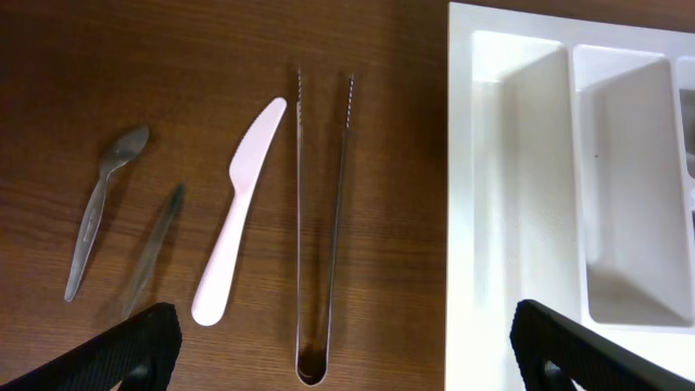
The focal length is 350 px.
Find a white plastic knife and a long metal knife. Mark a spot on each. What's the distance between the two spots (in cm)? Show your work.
White plastic knife: pixel (250, 156), depth: about 26.3 cm
Long metal knife: pixel (143, 272), depth: about 24.3 cm
Offset in the image plane: about 10.7 cm
Depth offset = 26.3 - 24.3 = 2.0 cm
Total distance = sqrt(offset in the image plane^2 + depth offset^2) = sqrt(10.7^2 + 2.0^2) = 10.9 cm
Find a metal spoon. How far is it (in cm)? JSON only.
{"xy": [124, 151], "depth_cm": 25.5}
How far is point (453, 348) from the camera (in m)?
0.207
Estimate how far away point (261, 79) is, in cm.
27.7
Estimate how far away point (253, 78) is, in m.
0.277
